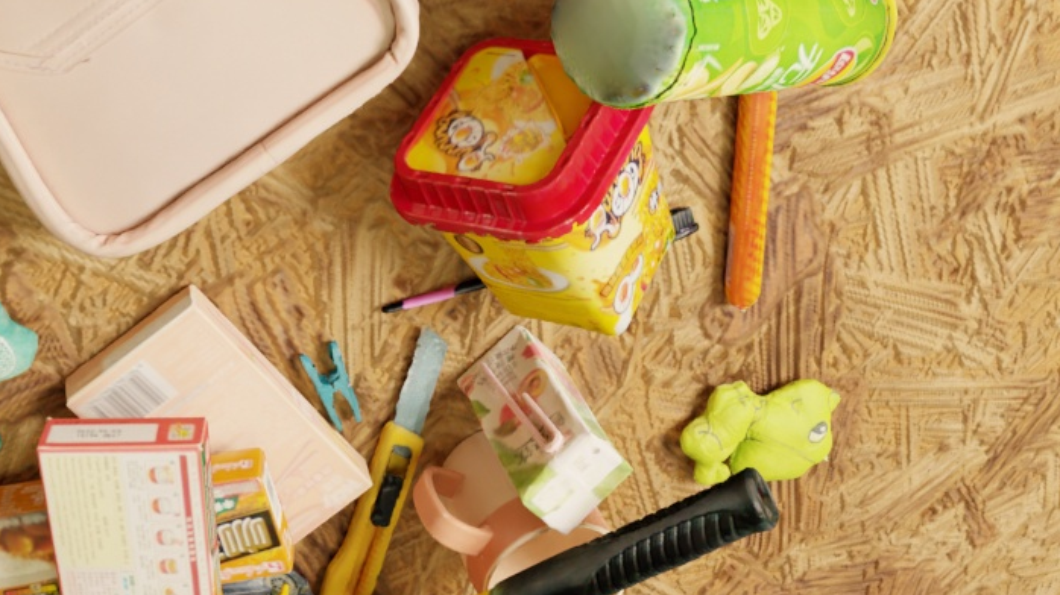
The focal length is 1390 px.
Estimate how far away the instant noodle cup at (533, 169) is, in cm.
69.8
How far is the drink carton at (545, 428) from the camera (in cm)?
75.7
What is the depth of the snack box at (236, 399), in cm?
74.8
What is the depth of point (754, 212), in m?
0.788
